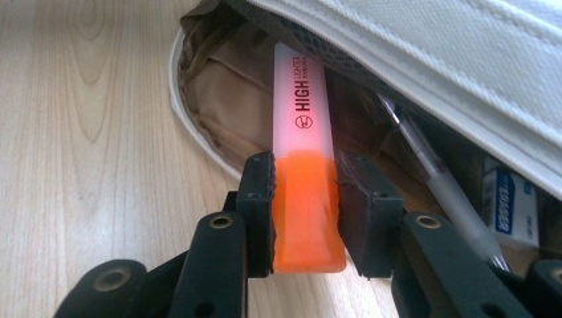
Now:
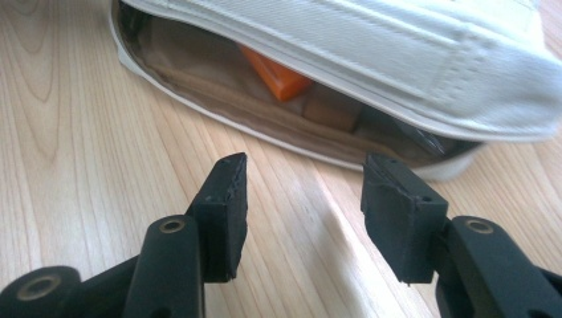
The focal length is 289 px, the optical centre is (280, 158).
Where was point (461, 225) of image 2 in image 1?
on the gripper
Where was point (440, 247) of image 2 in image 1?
on the gripper
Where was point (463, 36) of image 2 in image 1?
out of view
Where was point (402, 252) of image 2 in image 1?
on the gripper
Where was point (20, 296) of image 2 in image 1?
on the gripper
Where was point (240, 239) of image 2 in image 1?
on the gripper
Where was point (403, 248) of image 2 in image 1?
on the gripper
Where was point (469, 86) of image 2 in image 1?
out of view
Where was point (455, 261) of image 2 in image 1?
on the gripper
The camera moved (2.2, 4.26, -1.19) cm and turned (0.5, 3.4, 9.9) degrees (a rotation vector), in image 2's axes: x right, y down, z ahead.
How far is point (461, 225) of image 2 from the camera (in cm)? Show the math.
In image 1: it moves with the camera, so can't triangulate
Estimated depth: about 6.6 cm
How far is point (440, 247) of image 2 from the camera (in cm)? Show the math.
In image 1: it moves with the camera, so can't triangulate
Estimated depth: about 7.0 cm
